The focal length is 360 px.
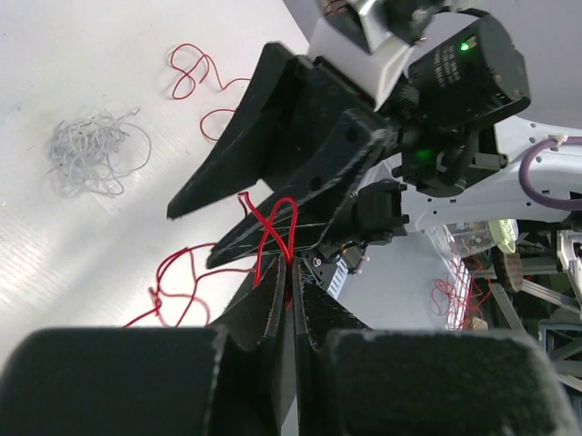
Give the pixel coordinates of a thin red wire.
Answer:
(273, 227)

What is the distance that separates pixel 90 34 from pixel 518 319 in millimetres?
3625

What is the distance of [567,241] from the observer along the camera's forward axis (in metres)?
2.008

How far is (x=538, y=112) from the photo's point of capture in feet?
2.099

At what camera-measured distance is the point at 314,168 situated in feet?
0.625

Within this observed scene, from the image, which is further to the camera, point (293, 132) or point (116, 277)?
point (116, 277)

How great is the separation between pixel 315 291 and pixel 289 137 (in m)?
0.132

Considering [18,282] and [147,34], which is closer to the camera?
[18,282]

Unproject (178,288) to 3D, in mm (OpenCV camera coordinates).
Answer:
(-128, 74, 414)

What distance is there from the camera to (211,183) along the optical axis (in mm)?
217

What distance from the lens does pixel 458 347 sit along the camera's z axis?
0.107 feet

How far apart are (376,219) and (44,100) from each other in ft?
1.372

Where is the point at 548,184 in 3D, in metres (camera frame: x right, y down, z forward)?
(0.251, -0.038, 0.341)

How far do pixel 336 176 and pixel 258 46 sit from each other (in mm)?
476

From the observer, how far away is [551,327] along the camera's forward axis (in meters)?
3.177

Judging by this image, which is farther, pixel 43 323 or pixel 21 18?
pixel 21 18

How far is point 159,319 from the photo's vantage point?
0.392 m

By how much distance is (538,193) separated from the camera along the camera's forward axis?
345 mm
